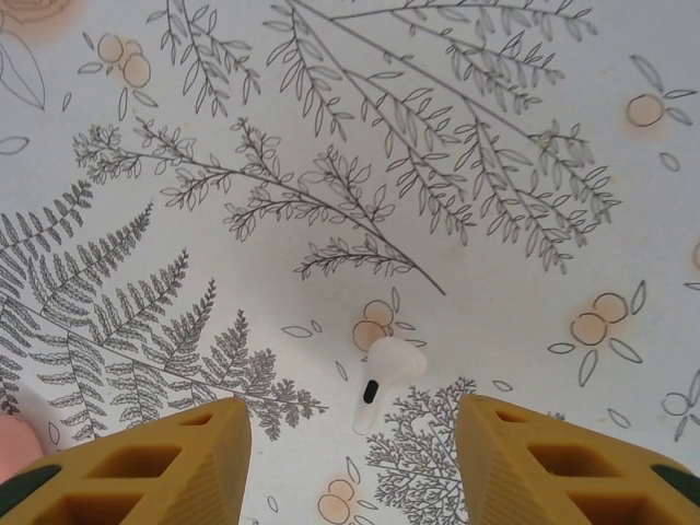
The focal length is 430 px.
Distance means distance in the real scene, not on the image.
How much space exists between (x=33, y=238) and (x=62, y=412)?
61 mm

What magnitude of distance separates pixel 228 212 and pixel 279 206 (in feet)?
0.054

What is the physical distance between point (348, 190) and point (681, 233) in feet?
0.293

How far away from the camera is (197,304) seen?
0.136m

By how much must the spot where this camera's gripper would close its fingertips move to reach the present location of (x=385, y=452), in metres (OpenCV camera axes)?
(0.010, 0.025, 0.040)

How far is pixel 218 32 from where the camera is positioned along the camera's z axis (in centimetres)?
12.3

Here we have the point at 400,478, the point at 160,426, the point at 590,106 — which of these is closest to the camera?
the point at 160,426

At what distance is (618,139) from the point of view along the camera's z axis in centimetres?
11.1

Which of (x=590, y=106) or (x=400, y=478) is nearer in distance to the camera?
(x=590, y=106)

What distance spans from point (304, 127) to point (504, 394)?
0.097m

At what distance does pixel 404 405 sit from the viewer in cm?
13.0

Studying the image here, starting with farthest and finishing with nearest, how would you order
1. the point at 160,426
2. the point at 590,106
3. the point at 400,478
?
the point at 400,478, the point at 590,106, the point at 160,426

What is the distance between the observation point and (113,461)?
0.068 metres

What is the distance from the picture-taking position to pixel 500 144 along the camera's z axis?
0.116 meters

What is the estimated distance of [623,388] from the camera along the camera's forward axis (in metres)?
0.120

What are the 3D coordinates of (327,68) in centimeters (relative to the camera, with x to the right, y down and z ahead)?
(-0.7, -5.4, 12.0)

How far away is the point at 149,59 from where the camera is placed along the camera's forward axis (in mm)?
127

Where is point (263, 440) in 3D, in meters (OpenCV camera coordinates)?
(-0.029, 0.058, 0.139)

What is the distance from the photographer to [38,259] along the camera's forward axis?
0.467ft

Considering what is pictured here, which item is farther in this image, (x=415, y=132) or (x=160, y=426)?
(x=415, y=132)

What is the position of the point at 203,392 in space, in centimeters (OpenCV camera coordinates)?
(-4.8, 4.3, 14.0)

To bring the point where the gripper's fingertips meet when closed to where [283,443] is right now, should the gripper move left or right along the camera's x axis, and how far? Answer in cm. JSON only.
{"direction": "left", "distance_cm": 2.2}

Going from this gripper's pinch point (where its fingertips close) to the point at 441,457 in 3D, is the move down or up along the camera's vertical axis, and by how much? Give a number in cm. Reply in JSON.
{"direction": "down", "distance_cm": 2.6}

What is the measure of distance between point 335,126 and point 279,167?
0.020 meters

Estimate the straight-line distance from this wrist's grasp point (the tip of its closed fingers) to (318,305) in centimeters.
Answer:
4.3

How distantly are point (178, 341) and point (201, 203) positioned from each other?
0.149 feet
